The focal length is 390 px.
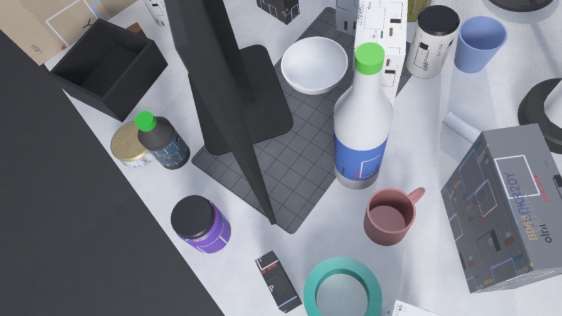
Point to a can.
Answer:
(431, 41)

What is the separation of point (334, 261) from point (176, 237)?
0.272 m

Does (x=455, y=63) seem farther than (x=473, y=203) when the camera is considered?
Yes

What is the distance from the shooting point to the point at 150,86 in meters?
0.809

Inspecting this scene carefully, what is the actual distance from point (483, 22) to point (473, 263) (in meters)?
0.422

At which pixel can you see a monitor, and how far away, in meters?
(256,106), 0.745 meters

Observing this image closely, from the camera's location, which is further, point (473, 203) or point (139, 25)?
point (139, 25)

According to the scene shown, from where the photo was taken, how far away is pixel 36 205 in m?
1.496

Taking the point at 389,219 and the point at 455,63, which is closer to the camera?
the point at 389,219

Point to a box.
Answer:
(278, 282)

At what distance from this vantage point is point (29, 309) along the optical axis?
1.329 meters

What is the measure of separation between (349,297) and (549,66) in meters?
0.551

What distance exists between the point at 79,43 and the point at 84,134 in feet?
3.026

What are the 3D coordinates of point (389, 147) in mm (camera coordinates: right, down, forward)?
(190, -19, 687)

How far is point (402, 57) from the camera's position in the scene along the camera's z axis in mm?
512

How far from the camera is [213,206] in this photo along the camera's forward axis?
0.587 m

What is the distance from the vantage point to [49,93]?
172.5 centimetres

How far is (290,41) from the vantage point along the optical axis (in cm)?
81.6

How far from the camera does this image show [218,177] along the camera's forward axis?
704 millimetres

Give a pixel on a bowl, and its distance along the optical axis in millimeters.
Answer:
(314, 65), 776 millimeters

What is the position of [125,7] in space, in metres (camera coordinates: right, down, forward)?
(-0.361, -0.351, 0.917)
